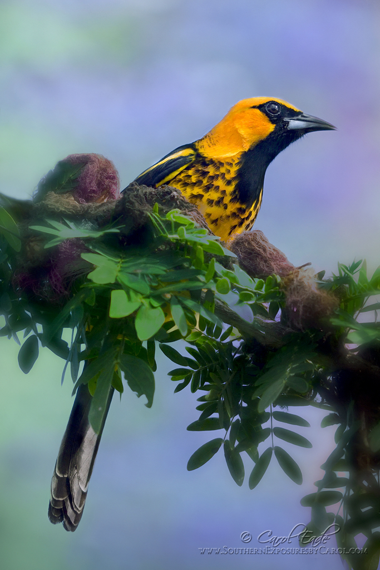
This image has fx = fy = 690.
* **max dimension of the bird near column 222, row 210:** 0.225 metres
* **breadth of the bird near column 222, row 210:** 0.054 metres
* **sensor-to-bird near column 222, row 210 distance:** 0.326 metres
